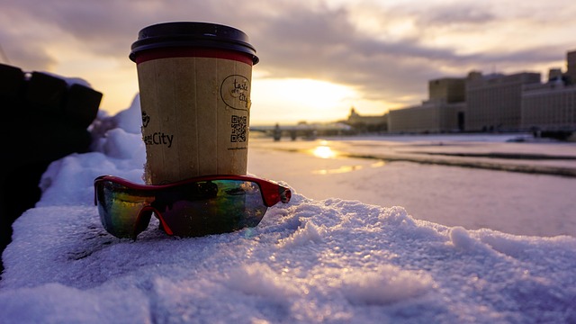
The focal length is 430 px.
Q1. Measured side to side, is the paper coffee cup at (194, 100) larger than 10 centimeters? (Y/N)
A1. N

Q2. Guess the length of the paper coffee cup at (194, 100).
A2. about 11.5 centimeters

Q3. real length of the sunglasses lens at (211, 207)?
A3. about 8.1 centimeters

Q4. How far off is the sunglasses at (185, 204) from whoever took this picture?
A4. about 31.6 centimeters

